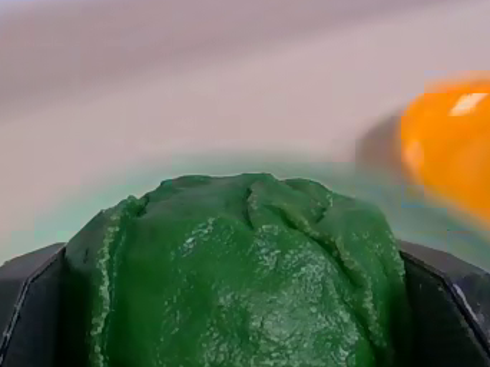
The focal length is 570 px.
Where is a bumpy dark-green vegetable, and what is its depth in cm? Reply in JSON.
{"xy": [237, 321], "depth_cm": 7.5}
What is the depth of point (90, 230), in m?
0.09
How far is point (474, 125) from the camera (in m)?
0.31
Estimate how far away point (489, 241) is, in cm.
19.7
